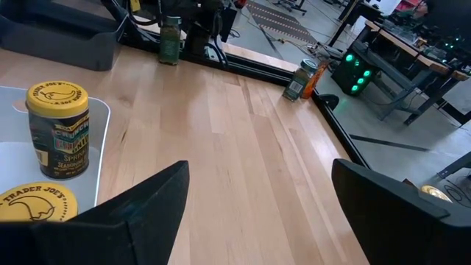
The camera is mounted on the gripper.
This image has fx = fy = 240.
Is it false that the white tray near (20,172) sits left of the photo's centre?
a. yes b. no
b
Splitting the photo into two halves along a vertical line through the gripper, is the yellow cap near (56,98) missing from the left or right part?
a. right b. left
a
From the camera's view, which way should the gripper move to get away from the yellow cap near (56,98): left or right?
a. right b. left
a
